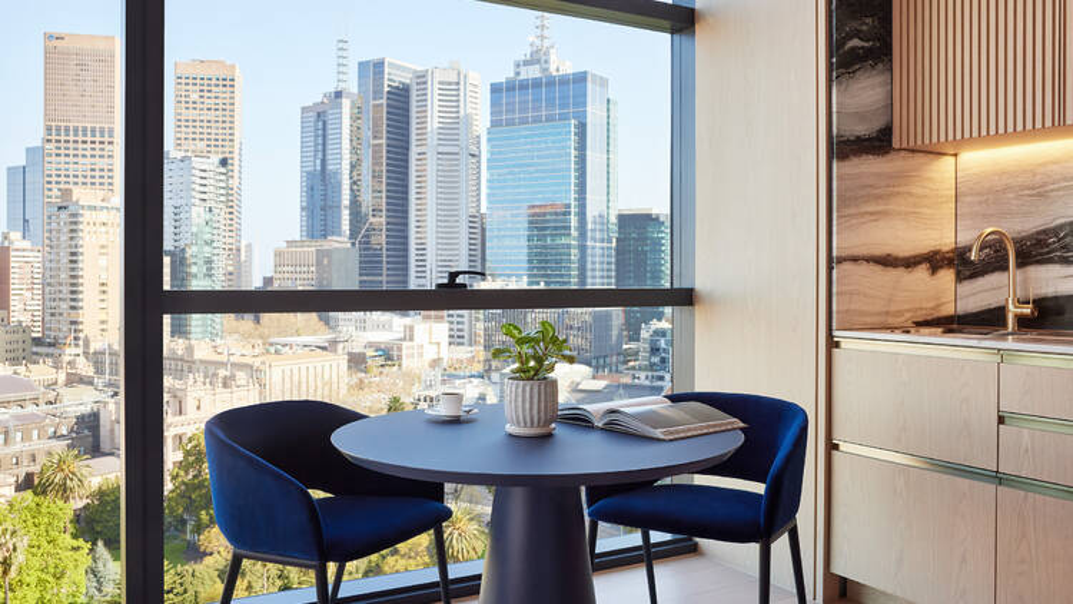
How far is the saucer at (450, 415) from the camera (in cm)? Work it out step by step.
Edge pixels: (423, 411), (478, 411)
Physical size ~ 14.6 cm
Apparent size = 478 - 423 = 55 px
Focal length ~ 850 px
Depth = focal length * physical size / apparent size = 850 * 14.6 / 55 = 225.6 cm
